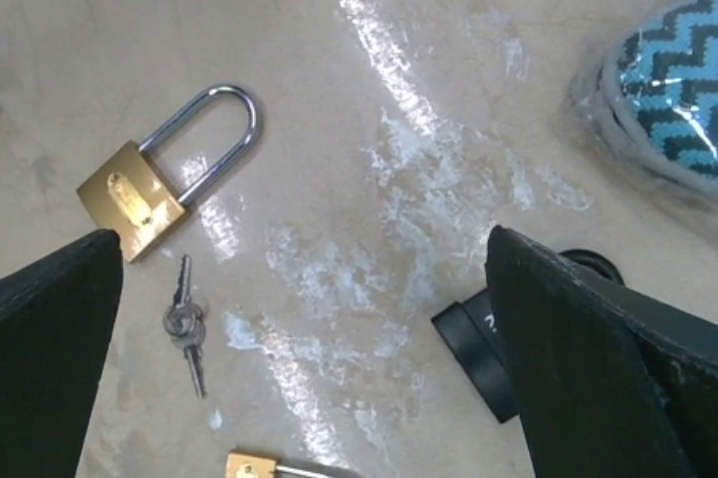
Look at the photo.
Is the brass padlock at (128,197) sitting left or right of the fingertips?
left
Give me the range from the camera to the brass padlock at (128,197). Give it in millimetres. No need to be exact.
roughly 356mm
